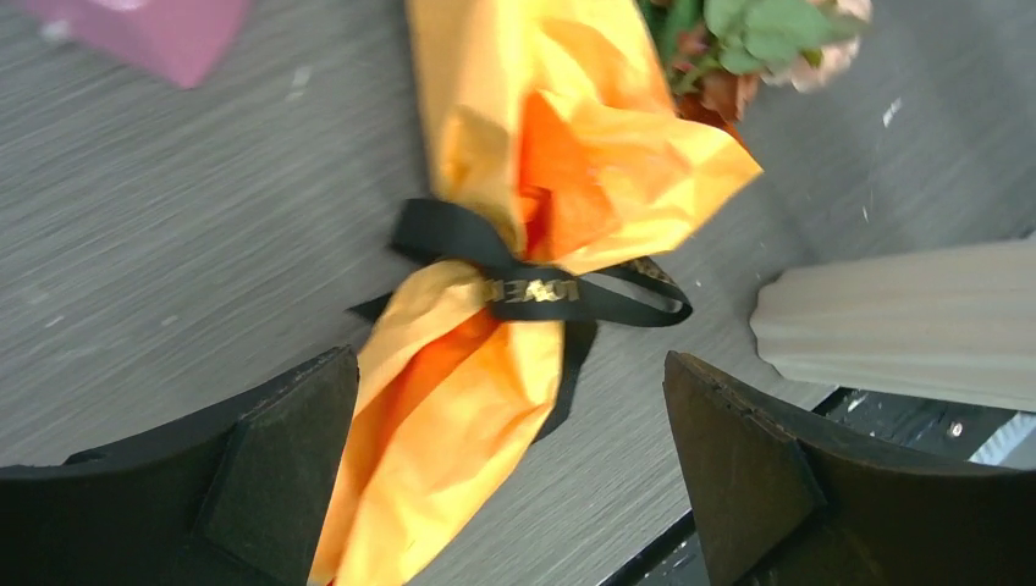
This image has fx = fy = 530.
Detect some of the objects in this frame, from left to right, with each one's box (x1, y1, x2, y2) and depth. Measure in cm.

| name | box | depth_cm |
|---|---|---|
| pink box | [18, 0, 249, 89] | 27.8 |
| orange wrapping paper | [313, 0, 760, 586] | 26.5 |
| black ribbon | [349, 199, 693, 440] | 26.0 |
| artificial flower bouquet | [638, 0, 871, 121] | 30.8 |

